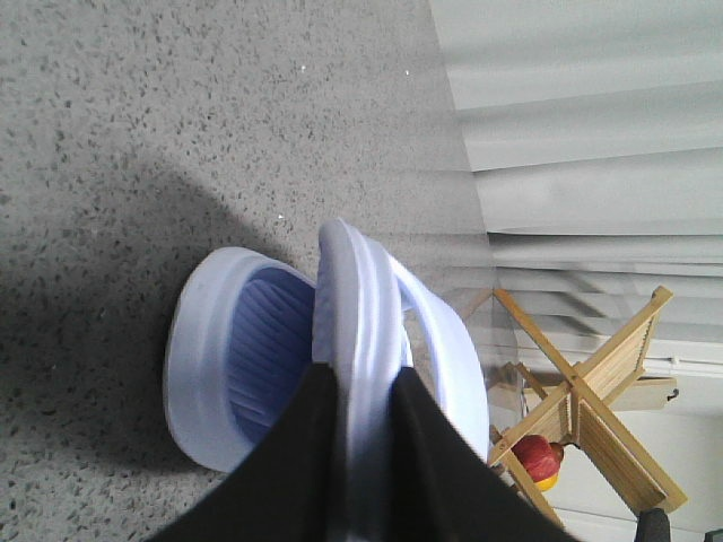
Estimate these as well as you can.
| camera depth of the wooden rack at (x=589, y=394) | 805 millimetres |
| which nearer the spot at (x=607, y=449) or the spot at (x=183, y=429) | the spot at (x=183, y=429) |
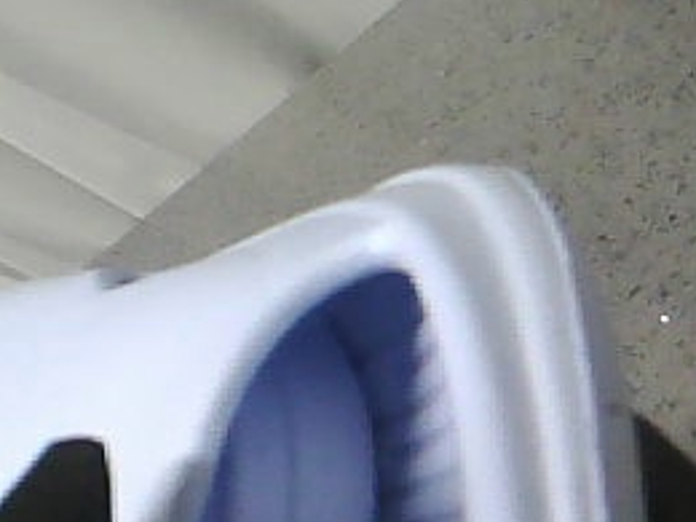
| camera depth of the spot at (x=678, y=4) | 463 millimetres |
| which nearer the slipper at (x=539, y=354) or the spot at (x=534, y=52) | the slipper at (x=539, y=354) |
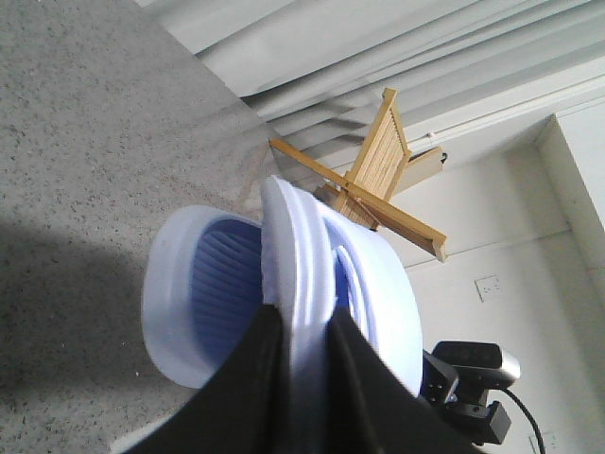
| camera depth of the spot at (x=213, y=115) | 666 millimetres |
| which nearer the spot at (x=175, y=375) or the wooden slatted rack at (x=388, y=160) | the spot at (x=175, y=375) |
